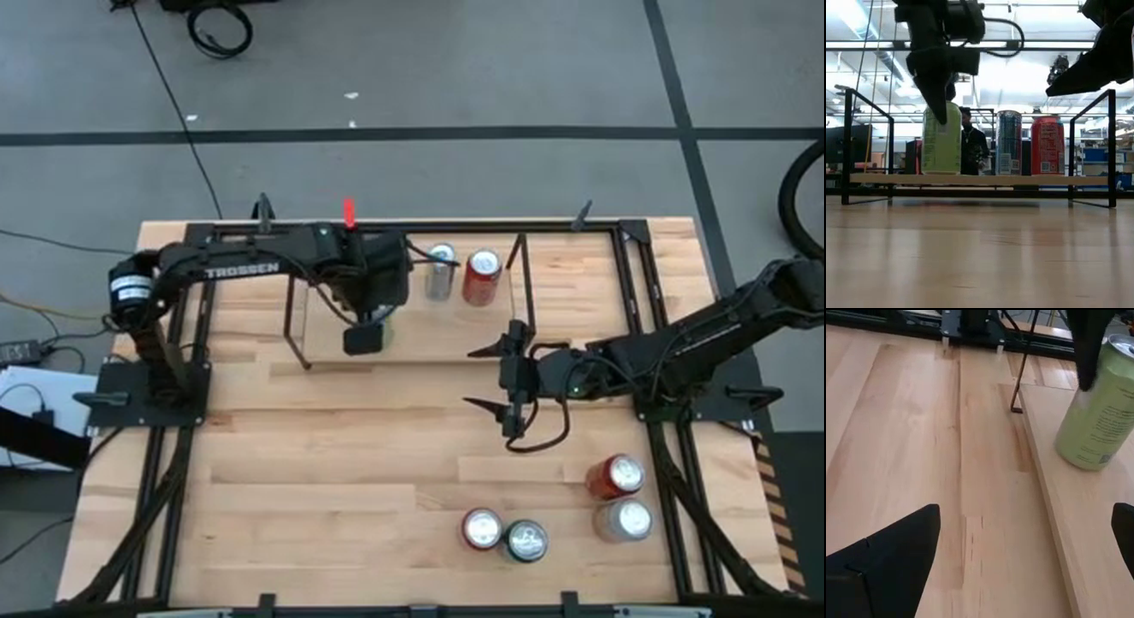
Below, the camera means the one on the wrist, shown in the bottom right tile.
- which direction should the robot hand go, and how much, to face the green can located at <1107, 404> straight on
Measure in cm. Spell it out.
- Eight centimetres right; two centimetres up
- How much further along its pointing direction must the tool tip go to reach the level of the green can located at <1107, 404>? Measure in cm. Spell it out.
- Fifteen centimetres
